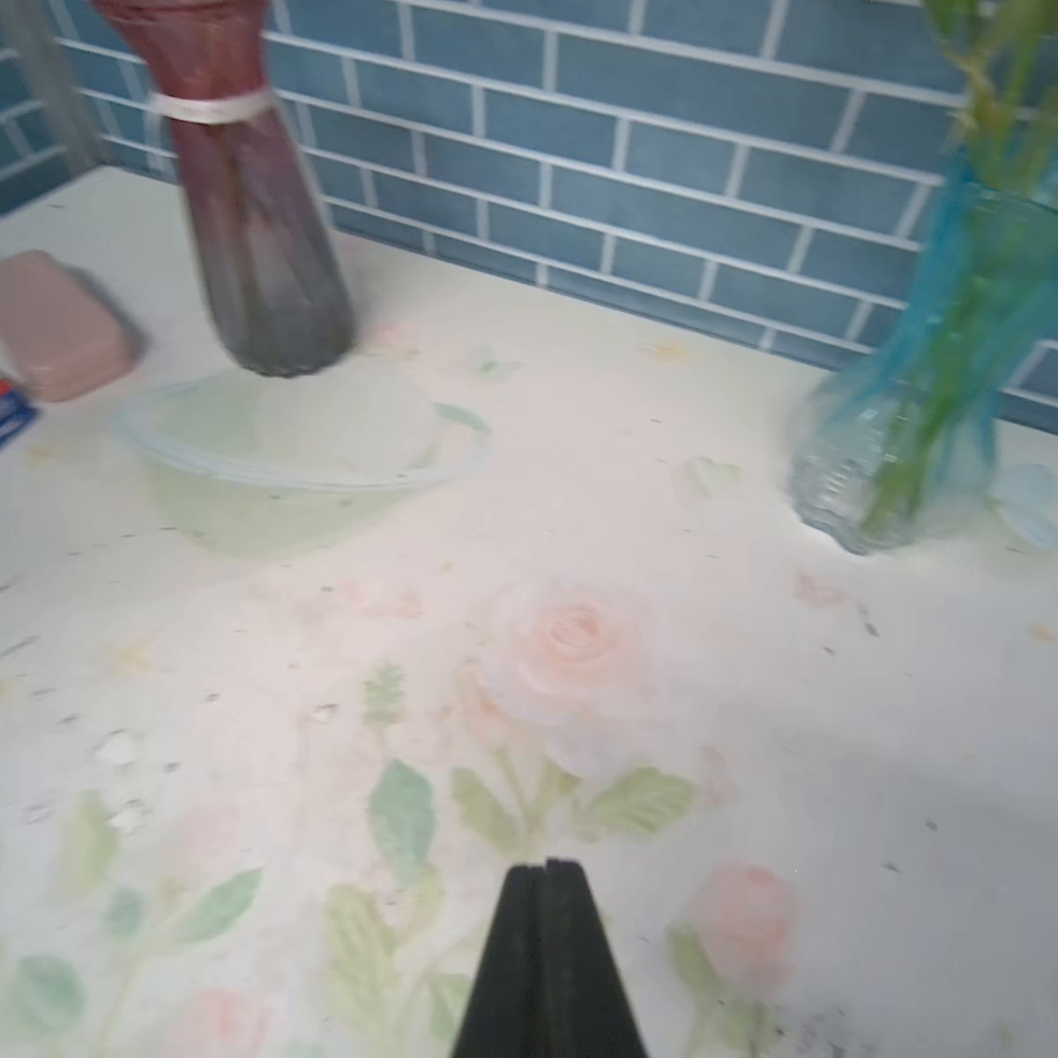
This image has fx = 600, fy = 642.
Prompt: Right or left: which way would the aqua vase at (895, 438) need to move to be horizontally centred in the frame?
Response: left

Prompt: To get to the pink case at (60, 336), must the aqua vase move right or left in the picture?
Response: left

Prompt: Thinking about the pink case at (60, 336), would the orange rose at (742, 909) need to go farther away from the camera or closer to the camera to end up in the same spot?
Response: farther

